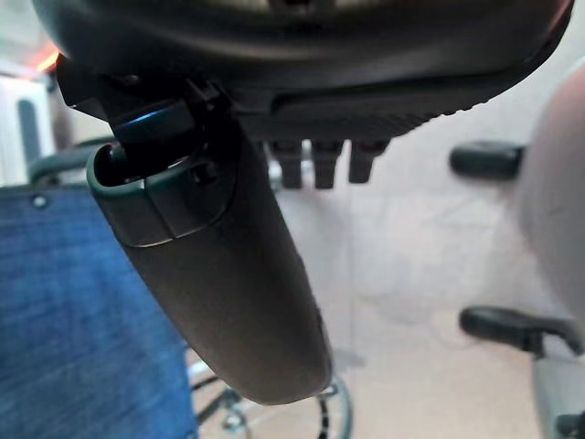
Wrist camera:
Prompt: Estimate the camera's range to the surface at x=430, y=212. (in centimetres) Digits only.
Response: 59.2

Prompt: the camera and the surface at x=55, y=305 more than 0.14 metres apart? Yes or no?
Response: Yes

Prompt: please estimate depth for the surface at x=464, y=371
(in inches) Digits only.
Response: 23.5

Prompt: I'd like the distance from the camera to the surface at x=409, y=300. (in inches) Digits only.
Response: 24.6

